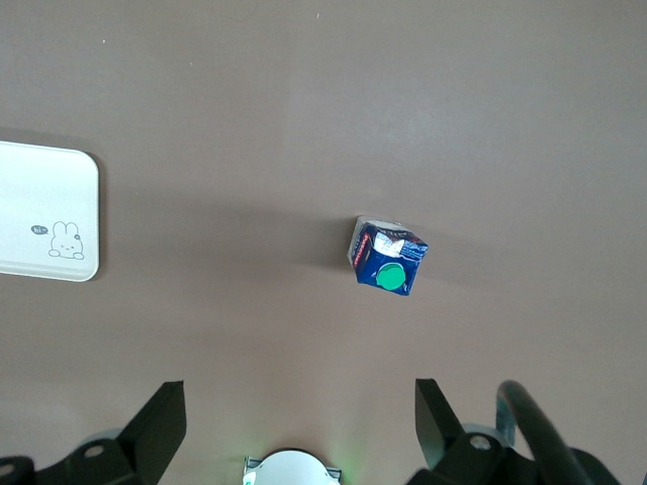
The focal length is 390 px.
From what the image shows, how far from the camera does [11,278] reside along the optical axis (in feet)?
2.21

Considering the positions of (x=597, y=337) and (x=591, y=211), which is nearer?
(x=591, y=211)

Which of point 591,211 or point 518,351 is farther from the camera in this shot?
point 518,351

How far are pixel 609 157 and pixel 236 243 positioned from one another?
620 millimetres

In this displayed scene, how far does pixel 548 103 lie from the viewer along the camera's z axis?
1.977ft

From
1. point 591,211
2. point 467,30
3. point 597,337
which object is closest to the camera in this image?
point 467,30

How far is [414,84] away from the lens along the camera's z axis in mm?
599

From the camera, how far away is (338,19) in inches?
22.85

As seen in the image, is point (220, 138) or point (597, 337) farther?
point (597, 337)

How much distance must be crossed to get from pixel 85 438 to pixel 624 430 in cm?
102.6

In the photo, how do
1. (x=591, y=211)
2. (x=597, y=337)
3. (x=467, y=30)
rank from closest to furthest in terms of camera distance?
1. (x=467, y=30)
2. (x=591, y=211)
3. (x=597, y=337)

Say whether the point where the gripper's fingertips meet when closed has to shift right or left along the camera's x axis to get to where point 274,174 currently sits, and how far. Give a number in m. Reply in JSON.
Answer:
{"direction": "left", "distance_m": 0.072}

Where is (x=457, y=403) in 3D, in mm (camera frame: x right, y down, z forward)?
(244, 296, 721)

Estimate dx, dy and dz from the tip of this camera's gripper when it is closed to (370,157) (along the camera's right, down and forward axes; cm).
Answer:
(8.2, -19.8, 46.0)

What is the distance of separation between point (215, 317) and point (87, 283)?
23.0 cm

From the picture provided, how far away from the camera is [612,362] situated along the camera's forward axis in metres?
0.70

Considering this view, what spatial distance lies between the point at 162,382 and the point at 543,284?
0.70 metres

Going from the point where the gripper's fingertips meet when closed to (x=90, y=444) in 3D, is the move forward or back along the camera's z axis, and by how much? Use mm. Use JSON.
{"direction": "back", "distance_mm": 59}

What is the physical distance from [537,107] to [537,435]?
0.62 meters

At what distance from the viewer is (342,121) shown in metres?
0.61

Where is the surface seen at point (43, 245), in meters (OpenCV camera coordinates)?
(-0.475, 0.002, 0.652)

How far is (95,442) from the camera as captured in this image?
106mm

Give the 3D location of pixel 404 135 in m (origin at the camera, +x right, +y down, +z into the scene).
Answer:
(0.124, -0.171, 0.616)

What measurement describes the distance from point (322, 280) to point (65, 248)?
1.437 feet

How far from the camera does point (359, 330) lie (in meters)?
0.69

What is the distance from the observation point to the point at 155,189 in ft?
2.10

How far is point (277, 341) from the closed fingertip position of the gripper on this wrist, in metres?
0.55
